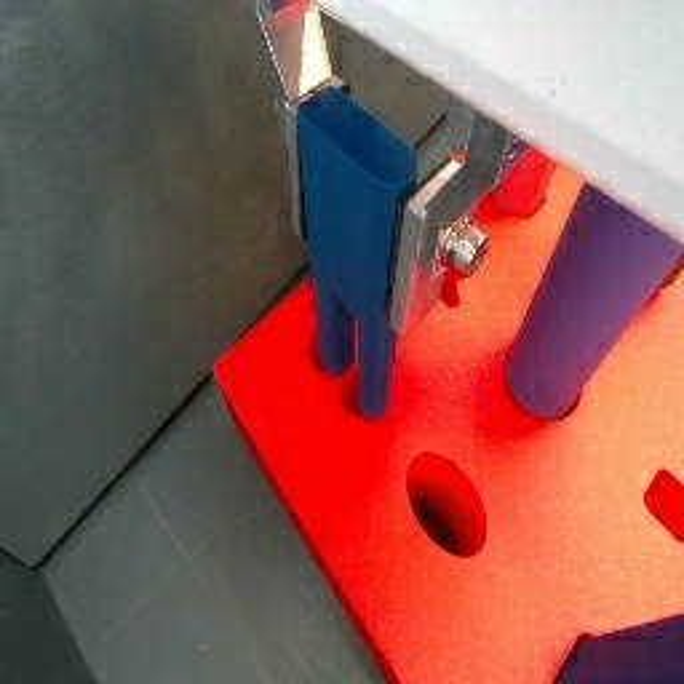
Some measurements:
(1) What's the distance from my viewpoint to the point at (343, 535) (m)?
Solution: 0.171
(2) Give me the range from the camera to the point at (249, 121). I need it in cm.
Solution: 26.1
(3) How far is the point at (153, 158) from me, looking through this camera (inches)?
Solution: 9.1
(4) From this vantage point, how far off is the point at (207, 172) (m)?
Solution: 0.248
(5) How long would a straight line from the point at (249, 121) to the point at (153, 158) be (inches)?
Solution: 2.4
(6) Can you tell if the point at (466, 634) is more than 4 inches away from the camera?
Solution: yep
